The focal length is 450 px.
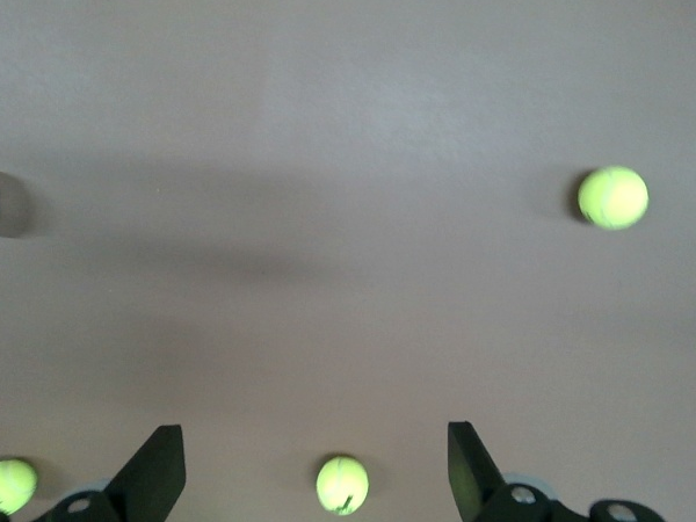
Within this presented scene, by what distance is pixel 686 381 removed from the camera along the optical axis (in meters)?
0.591

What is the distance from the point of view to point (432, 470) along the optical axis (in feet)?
2.036

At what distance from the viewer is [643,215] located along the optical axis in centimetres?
53.4

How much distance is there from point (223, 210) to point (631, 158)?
1.566 ft

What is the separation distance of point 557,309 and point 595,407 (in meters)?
0.159

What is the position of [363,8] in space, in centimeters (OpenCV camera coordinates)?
(1.6, -26.6, 47.3)

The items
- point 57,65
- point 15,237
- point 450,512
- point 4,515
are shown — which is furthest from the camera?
point 450,512

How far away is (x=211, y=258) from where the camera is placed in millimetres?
539

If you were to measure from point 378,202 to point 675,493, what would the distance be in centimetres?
60.1

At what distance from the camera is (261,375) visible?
1.900 feet

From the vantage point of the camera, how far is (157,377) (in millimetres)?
578

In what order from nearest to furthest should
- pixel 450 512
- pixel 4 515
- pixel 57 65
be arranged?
pixel 4 515 → pixel 57 65 → pixel 450 512

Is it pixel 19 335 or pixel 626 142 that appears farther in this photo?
pixel 19 335

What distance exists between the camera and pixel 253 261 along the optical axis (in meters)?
0.541

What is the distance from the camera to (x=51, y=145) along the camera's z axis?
0.503 meters

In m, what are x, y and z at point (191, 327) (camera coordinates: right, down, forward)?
(-0.196, 0.084, 0.561)

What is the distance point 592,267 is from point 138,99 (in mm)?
565

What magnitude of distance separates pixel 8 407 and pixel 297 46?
58.9cm

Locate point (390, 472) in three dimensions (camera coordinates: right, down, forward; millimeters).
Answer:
(59, 295, 620)

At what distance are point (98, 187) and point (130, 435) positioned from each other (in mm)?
332

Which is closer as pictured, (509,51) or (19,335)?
(509,51)

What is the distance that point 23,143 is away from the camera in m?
0.502

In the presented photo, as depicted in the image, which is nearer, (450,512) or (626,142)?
(626,142)
